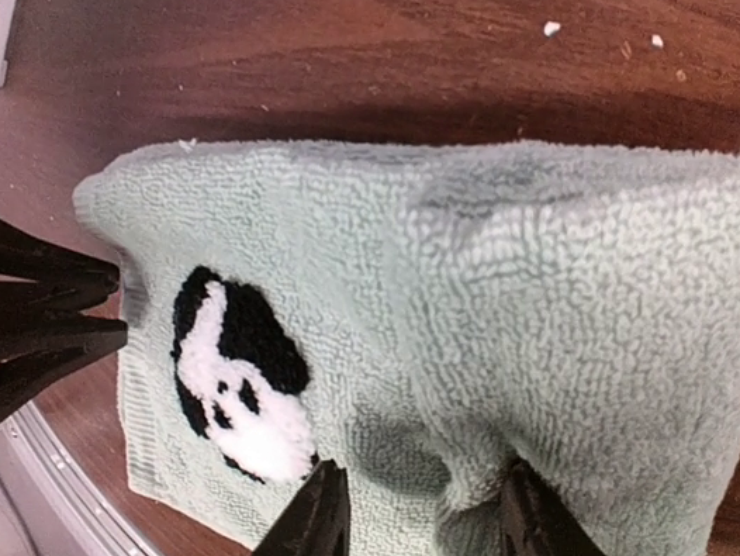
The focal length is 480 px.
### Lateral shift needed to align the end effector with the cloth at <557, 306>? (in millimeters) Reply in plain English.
To be in line with the cloth at <557, 306>, the fingertips should slide 19 millimeters right.

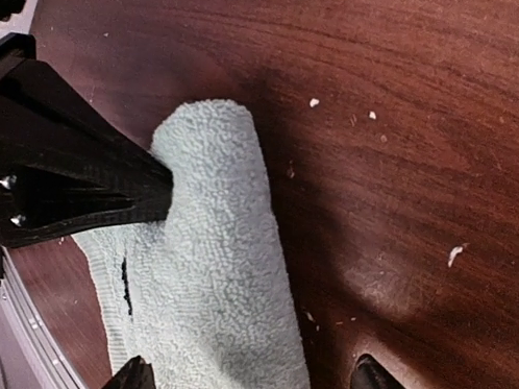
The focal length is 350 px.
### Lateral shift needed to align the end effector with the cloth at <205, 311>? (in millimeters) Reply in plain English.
To be in line with the cloth at <205, 311>, the fingertips should slide 14 millimeters left.

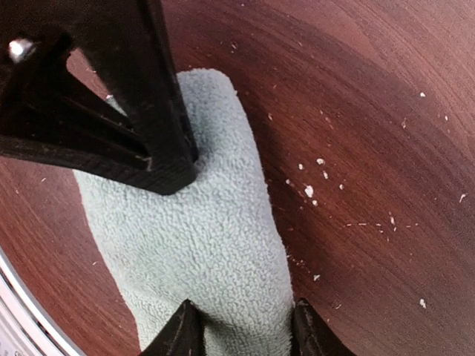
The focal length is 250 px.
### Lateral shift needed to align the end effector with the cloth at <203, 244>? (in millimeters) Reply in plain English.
To be in line with the cloth at <203, 244>, the fingertips should slide 14 millimeters left.

